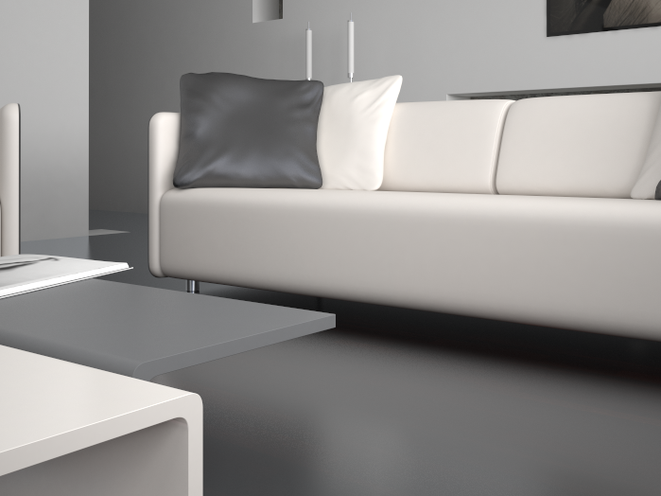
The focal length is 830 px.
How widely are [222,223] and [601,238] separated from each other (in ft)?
4.29

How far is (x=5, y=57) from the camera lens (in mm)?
4680

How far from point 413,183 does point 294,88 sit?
60 centimetres

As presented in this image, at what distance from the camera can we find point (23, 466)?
574 millimetres

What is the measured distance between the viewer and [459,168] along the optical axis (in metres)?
2.90

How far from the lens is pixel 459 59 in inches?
196

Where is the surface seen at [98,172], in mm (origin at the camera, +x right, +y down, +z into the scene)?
(-2077, -678, 7500)

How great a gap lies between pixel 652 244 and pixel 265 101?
1637mm

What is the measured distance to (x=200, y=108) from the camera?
3.06 m

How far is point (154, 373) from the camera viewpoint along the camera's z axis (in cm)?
80

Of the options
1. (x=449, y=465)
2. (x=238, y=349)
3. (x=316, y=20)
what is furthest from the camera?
(x=316, y=20)

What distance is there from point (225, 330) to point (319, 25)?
504 cm

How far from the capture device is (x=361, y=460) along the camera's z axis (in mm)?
1425

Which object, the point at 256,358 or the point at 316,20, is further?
the point at 316,20

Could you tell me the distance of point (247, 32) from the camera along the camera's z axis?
615 centimetres

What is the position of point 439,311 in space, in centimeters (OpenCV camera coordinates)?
(31, 18, 237)

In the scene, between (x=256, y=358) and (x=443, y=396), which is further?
(x=256, y=358)

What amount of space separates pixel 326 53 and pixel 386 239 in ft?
11.5

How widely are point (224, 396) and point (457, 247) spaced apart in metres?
0.81

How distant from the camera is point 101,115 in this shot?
741cm

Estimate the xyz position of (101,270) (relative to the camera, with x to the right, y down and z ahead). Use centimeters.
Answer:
(-36, 3, 134)

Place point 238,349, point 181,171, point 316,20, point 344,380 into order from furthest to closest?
point 316,20 → point 181,171 → point 344,380 → point 238,349
